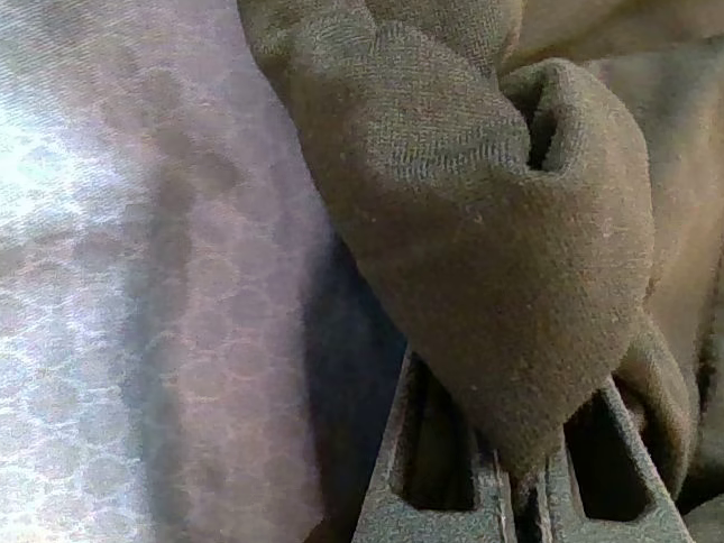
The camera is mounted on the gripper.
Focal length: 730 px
Input: Looking at this photo, what's the depth of pixel (308, 366)?
Output: Maybe 13.7 cm.
Input: How much deeper does pixel (296, 442) sit in the image than pixel (110, 17)?
Output: Approximately 2.4 cm.
Input: How far is pixel (266, 129) from me, looking through this camera?
Output: 12.5 cm or so.
Input: At what distance from the camera does pixel (210, 194) appear?
Output: It's roughly 12.3 cm from the lens.
